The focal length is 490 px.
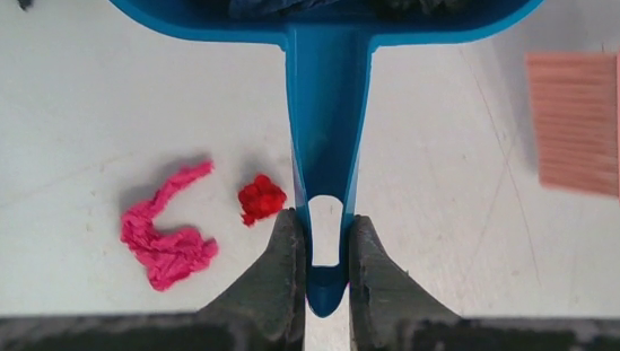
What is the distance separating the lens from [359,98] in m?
0.119

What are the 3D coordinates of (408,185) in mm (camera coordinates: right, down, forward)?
(81, 8, 391)

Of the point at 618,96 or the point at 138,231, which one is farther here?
the point at 138,231

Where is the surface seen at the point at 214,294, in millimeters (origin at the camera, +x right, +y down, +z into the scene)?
(-75, 93, 389)

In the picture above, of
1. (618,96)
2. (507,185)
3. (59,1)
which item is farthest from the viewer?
(507,185)

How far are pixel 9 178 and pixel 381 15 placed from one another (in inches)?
13.66

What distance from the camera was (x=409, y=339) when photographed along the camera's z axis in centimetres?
3.3

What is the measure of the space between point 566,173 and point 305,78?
313 millimetres

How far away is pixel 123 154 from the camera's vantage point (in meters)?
0.373

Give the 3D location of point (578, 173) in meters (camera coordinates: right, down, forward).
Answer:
(0.202, -0.002, 0.350)

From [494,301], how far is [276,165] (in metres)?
0.219

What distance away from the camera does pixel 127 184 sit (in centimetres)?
37.6

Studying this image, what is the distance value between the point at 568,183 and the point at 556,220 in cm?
5.3

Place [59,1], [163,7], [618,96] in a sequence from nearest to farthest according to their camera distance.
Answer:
[163,7] → [618,96] → [59,1]

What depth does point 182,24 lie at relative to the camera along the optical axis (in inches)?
4.37

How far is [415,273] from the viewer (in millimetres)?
399

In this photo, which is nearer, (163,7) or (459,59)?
(163,7)

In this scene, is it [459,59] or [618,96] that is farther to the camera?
[459,59]

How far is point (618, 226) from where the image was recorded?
408mm

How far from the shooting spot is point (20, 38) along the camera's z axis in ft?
1.182

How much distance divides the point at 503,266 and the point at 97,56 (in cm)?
36.3

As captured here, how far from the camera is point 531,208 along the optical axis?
0.401 meters

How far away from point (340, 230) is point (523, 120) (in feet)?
1.064
